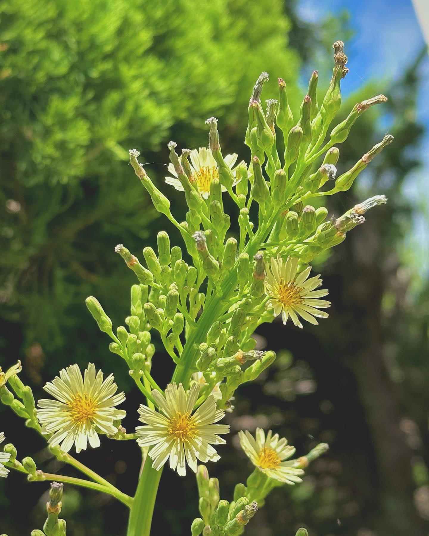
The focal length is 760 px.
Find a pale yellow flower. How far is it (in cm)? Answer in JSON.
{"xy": [180, 429], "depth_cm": 15.0}
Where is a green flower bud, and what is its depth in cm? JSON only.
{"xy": [149, 185], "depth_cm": 17.0}
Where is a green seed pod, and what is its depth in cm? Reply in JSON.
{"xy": [284, 111], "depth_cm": 16.7}
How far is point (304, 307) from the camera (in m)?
0.161
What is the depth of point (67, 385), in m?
0.155
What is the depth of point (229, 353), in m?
0.152
